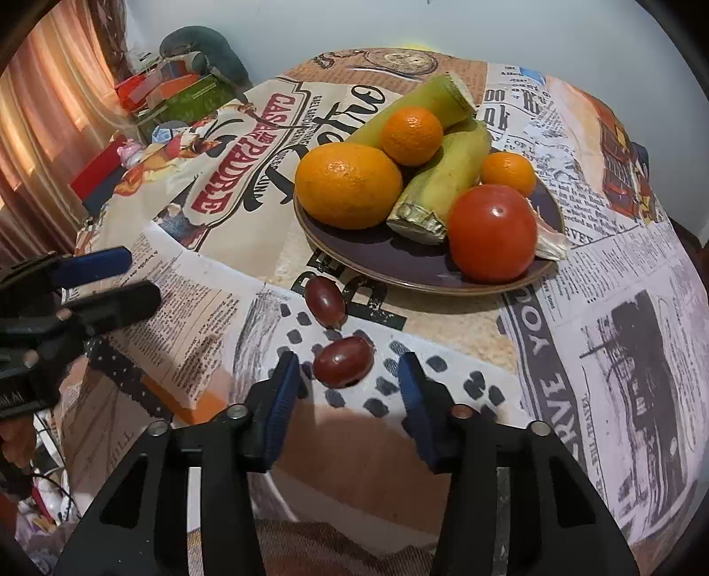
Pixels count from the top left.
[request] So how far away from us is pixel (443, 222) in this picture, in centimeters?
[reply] ~13.1 centimeters.
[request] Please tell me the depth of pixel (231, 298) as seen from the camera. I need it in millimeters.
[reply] ~164 millimeters.
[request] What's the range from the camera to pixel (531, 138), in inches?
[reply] ~8.7 inches.
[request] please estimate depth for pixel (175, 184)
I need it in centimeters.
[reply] ~24.0 centimeters.
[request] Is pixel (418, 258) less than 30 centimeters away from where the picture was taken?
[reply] Yes.
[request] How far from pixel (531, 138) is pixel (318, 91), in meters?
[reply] ~0.301 meters.
